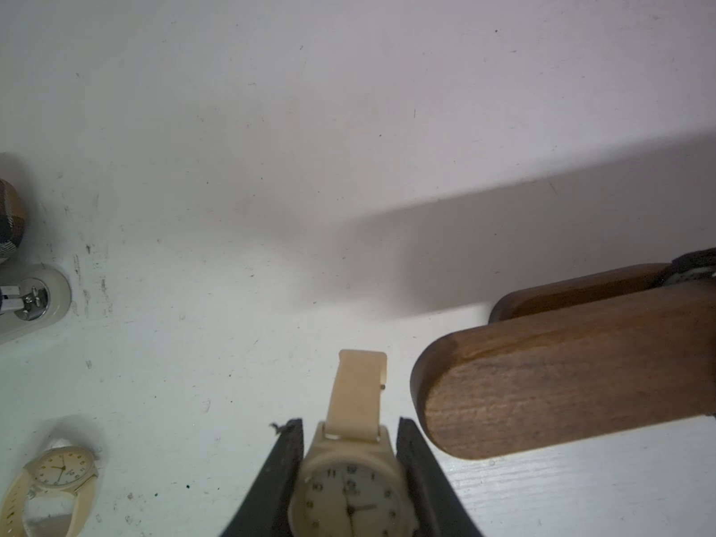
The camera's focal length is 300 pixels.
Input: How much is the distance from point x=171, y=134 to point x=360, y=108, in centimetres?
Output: 13.8
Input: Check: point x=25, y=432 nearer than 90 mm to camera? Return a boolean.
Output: false
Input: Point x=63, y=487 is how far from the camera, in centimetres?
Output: 18.7
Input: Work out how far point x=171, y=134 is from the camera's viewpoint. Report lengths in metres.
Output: 0.215
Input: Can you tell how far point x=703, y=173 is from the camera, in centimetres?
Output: 20.2
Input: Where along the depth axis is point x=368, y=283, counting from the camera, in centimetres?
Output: 20.8
